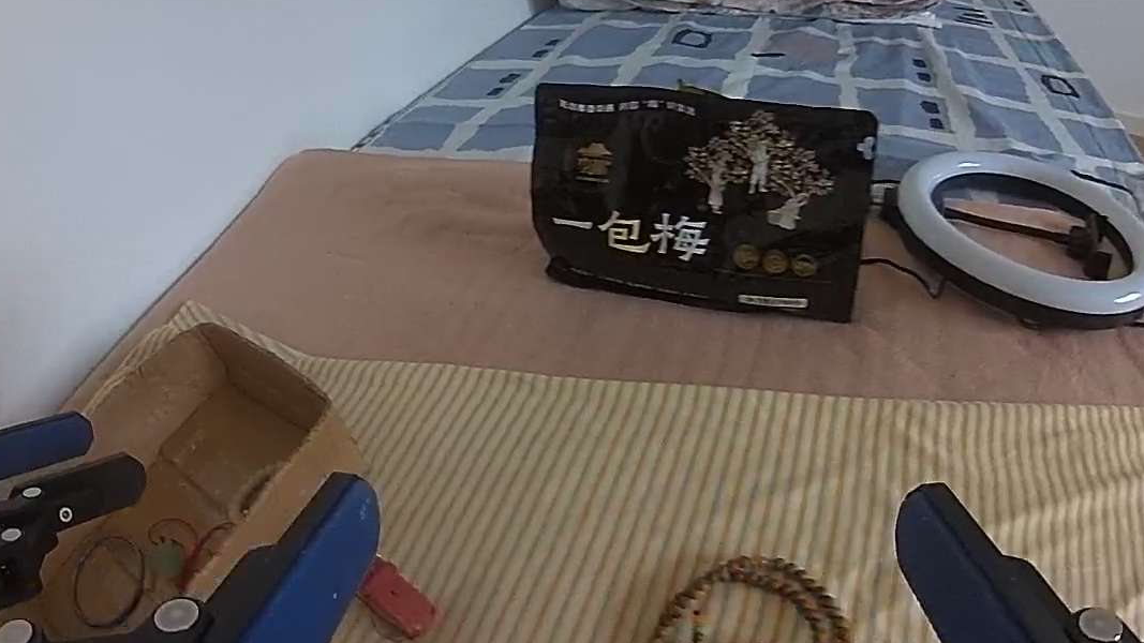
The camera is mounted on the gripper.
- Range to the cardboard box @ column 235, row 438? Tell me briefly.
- The depth of the cardboard box @ column 235, row 438 is 0.386 m.
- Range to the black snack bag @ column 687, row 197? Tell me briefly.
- The depth of the black snack bag @ column 687, row 197 is 0.443 m.
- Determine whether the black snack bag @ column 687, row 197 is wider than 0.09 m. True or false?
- True
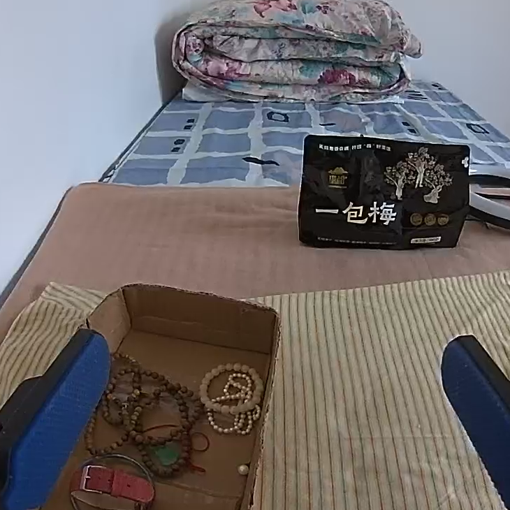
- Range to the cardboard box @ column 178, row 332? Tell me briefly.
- The depth of the cardboard box @ column 178, row 332 is 0.422 m.
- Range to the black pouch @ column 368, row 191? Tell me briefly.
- The depth of the black pouch @ column 368, row 191 is 0.566 m.
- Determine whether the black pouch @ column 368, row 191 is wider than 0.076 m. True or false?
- True
